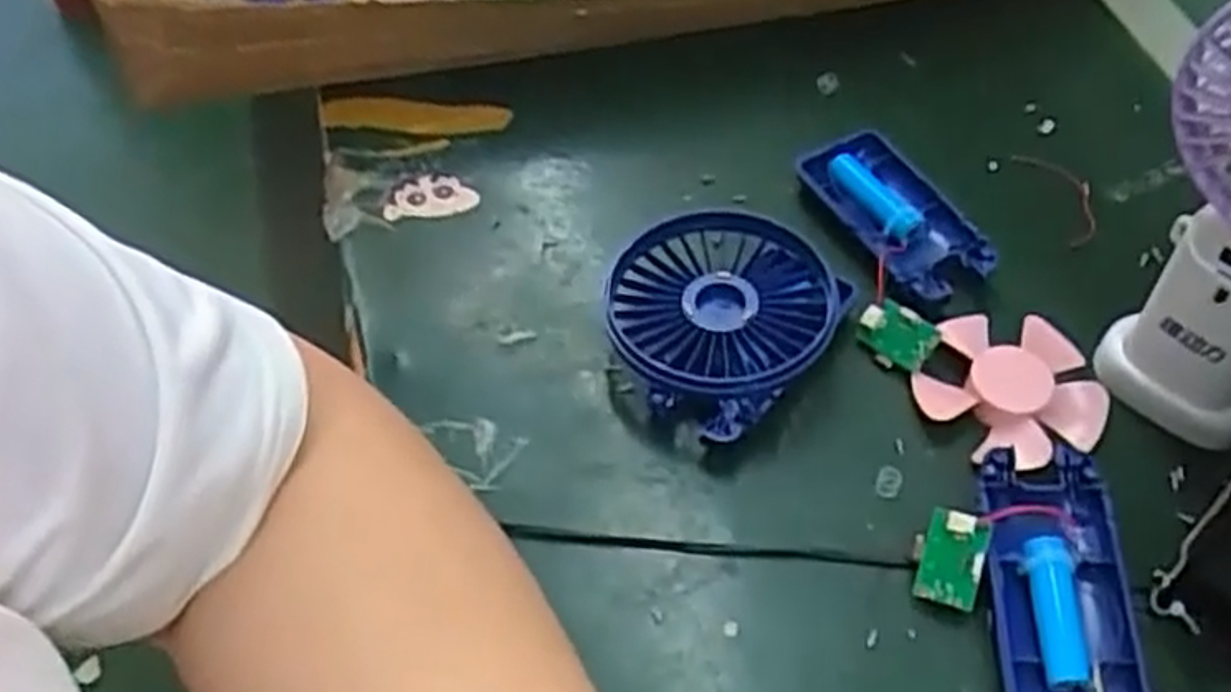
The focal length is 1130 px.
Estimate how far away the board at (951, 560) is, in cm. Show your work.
Opposite edges: (960, 511), (937, 604)
Physical span ≈ 3.2 cm
Span in pixels = √((960 − 937)² + (604 − 511)²) = 96 px
Distance from the camera = focal length × physical span ÷ span in pixels = 1130 × 3.2 ÷ 96 = 37.7 cm
